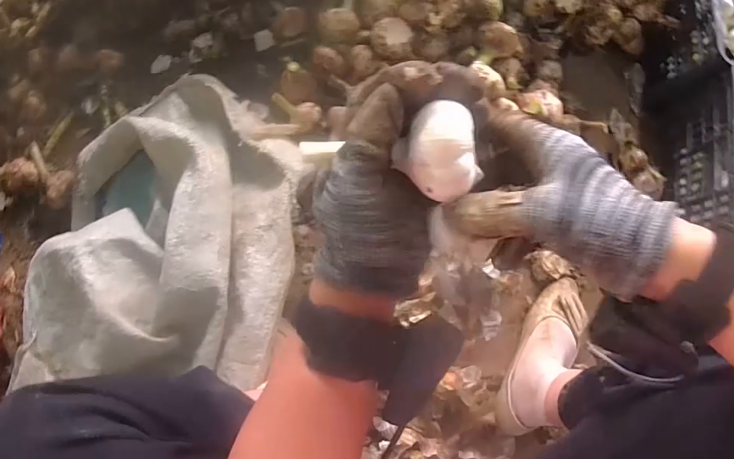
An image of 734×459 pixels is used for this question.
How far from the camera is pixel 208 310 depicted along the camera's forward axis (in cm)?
50.3

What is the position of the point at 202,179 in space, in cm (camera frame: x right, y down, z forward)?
(-19.4, -6.0, 52.5)

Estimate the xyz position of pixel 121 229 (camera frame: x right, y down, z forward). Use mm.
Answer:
(-315, -9, 538)

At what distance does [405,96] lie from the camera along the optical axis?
0.23m

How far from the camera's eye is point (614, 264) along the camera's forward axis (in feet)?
0.68

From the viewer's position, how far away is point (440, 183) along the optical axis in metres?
0.24

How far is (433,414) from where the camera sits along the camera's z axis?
0.57m

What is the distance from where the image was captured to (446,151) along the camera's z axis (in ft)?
0.76

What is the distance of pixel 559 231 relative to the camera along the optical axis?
0.21 meters

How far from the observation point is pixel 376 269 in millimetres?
253

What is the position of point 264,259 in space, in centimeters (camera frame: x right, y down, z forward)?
(-11.8, 3.2, 52.7)

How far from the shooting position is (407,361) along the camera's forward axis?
0.884ft
